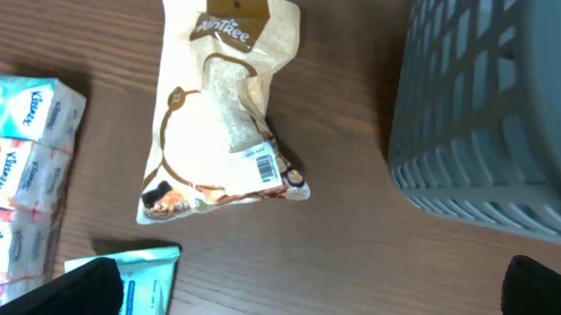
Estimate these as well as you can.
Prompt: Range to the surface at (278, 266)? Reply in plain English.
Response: That's 13.5 inches.

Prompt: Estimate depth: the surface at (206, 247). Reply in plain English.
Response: Depth: 13.5 inches.

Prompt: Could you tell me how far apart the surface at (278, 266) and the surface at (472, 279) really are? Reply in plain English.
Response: Somewhere around 7.4 inches.

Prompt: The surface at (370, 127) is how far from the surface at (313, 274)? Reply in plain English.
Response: That's roughly 6.1 inches.

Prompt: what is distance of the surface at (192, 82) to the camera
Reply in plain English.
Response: I'd estimate 13.6 inches.

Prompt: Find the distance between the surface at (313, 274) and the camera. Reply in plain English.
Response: It's about 13.6 inches away.

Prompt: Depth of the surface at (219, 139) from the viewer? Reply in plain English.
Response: I'd say 13.0 inches.

